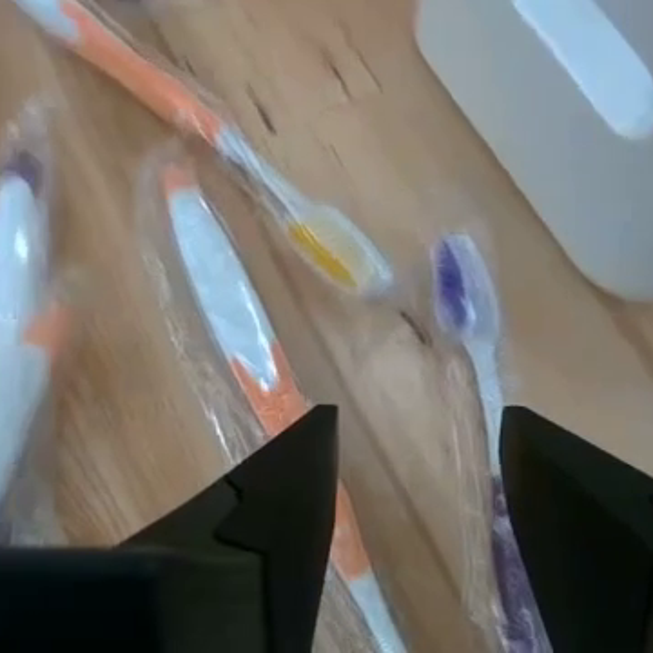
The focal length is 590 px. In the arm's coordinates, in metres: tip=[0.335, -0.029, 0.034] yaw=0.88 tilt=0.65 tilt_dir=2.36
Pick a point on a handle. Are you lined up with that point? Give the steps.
Handle: at (519, 619)
Where the gripper would land, going straight down: (393, 451)
Offset right in the image ≈ 0.031 m
Offset up in the image ≈ -0.041 m
Image right, in the arm's axes = (cos(yaw), sin(yaw)) = (cos(0.88), sin(0.88)) = (0.637, 0.771)
Image up, in the arm's axes = (-sin(yaw), cos(yaw)) = (-0.771, 0.637)
Move = offset right · image right + offset up · image up = 0.031 · (0.637, 0.771) + (-0.041) · (-0.771, 0.637) = (0.051, -0.002) m
Target = tip + move = (0.335, -0.029) + (0.051, -0.002) = (0.386, -0.031) m
Distance to move = √(0.051² + (-0.002)²) = 0.051 m
Lined up (within 0.02 m)? 0.051 ≥ 0.02, so no
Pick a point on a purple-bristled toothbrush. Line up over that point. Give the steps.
Purple-bristled toothbrush: at (467, 309)
Where the gripper would land, going straight down: (393, 451)
Offset right in the image ≈ 0.021 m
Offset up in the image ≈ 0.038 m
Image right, in the arm's axes = (cos(yaw), sin(yaw)) = (cos(0.88), sin(0.88)) = (0.637, 0.771)
Image up, in the arm's axes = (-sin(yaw), cos(yaw)) = (-0.771, 0.637)
Move = offset right · image right + offset up · image up = 0.021 · (0.637, 0.771) + 0.038 · (-0.771, 0.637) = (-0.016, 0.040) m
Target = tip + move = (0.335, -0.029) + (-0.016, 0.040) = (0.319, 0.011) m
Distance to move = √((-0.016)² + 0.040²) = 0.043 m
Lined up to begin with (within 0.02 m)? 0.043 ≥ 0.02, so no
